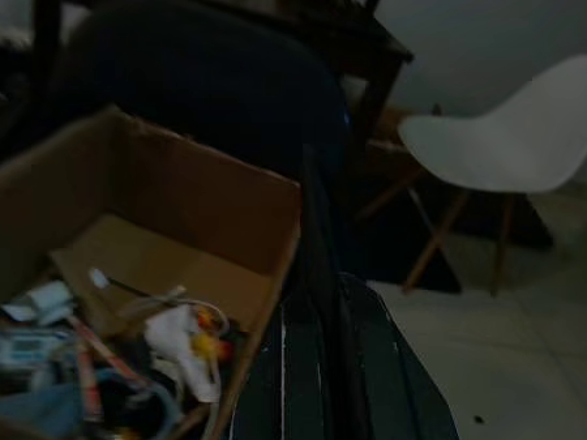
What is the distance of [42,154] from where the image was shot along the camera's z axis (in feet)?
1.828

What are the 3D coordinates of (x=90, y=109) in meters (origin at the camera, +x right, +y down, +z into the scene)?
(-0.267, -0.146, 0.691)

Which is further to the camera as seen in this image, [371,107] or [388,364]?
[371,107]

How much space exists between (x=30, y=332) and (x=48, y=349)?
31 millimetres

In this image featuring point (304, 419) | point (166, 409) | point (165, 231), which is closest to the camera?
point (304, 419)

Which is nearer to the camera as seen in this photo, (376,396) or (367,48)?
(376,396)

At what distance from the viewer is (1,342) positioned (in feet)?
1.722

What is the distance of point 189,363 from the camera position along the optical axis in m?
0.518

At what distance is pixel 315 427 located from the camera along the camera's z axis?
0.221 ft

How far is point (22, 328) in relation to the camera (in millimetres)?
566

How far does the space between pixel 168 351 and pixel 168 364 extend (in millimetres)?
13

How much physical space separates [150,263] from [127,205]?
10.1cm

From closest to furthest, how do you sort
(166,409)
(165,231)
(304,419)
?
1. (304,419)
2. (166,409)
3. (165,231)

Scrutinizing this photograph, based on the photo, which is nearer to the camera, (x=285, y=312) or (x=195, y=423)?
(x=285, y=312)

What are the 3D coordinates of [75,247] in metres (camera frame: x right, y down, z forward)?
(-0.286, 0.036, 0.687)

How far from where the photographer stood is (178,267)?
71.6 centimetres

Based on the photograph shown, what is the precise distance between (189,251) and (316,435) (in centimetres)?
69.9

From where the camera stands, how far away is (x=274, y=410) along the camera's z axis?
0.072 meters

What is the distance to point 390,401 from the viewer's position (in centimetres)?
7.0

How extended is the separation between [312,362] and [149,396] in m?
0.444

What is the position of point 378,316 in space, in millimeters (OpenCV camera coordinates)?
(14, 15, 85)

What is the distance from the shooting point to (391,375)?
0.244 ft

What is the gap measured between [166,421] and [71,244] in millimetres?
314
